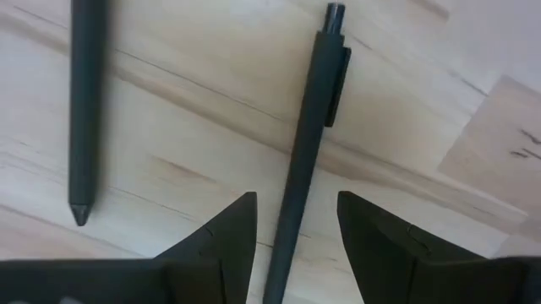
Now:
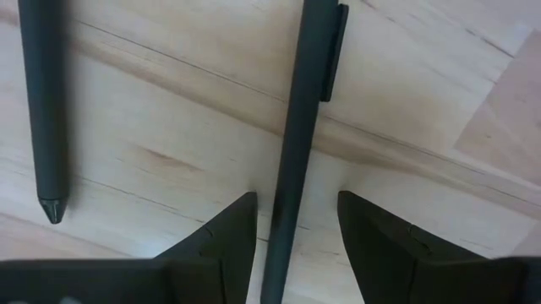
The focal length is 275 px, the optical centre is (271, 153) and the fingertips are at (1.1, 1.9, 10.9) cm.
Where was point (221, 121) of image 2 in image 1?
[236, 140]
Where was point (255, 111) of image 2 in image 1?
[268, 132]
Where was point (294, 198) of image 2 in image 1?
[299, 205]
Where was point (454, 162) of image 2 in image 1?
[437, 182]
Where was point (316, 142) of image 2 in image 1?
[320, 160]
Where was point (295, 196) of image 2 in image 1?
[299, 204]
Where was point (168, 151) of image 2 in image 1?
[186, 164]
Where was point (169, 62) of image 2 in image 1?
[194, 88]
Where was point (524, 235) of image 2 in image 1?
[497, 247]
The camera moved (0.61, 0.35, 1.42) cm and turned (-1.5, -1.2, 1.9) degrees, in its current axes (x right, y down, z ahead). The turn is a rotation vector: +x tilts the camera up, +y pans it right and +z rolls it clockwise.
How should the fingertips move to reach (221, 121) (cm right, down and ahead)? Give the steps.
Same point in image 1: (236, 140)
Lens distortion: small
Without the rotation = (236, 140) rotated by (1.5, 1.2, -1.9) degrees = (241, 134)
Disparity in x = 241 - 221 = 20 px
Pixels from centre = 241 - 271 = -30 px
Depth = (focal length · move right - pixels from centre · move ahead) / disparity = (275 · 0.61 - (-30) · 1.42) / 20 = (167.75 - (-42.6)) / 20 = 210.35 / 20 = 10.5 cm
Right of the camera = (x - centre x) · depth / focal length = (221 - 271) · 10.5 / 275 = -1.9 cm
Down from the camera = (y - centre y) · depth / focal length = (121 - 153) · 10.5 / 275 = -1.2 cm
From the fingertips = (right, down, depth) - fingertips = (-1.9, -1.2, 10.5) - (1.1, 1.9, 10.9) = (-3.0, -3.1, -0.4) cm
Would closing now pinch that exact spot? no
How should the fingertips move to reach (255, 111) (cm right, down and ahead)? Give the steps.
Same point in image 1: (268, 132)
Lens distortion: small
Without the rotation = (268, 132) rotated by (1.5, 1.2, -1.9) degrees = (273, 125)
Disparity in x = 273 - 255 = 18 px
Pixels from centre = 273 - 271 = 2 px
Depth = (focal length · move right - pixels from centre · move ahead) / disparity = (275 · 0.61 - 2 · 1.42) / 18 = (167.75 - 2.84) / 18 = 164.91 / 18 = 9.2 cm
Right of the camera = (x - centre x) · depth / focal length = (255 - 271) · 9.2 / 275 = -0.5 cm
Down from the camera = (y - centre y) · depth / focal length = (111 - 153) · 9.2 / 275 = -1.4 cm
From the fingertips = (right, down, depth) - fingertips = (-0.5, -1.4, 9.2) - (1.1, 1.9, 10.9) = (-1.6, -3.3, -1.7) cm
Would closing now pinch that exact spot? no
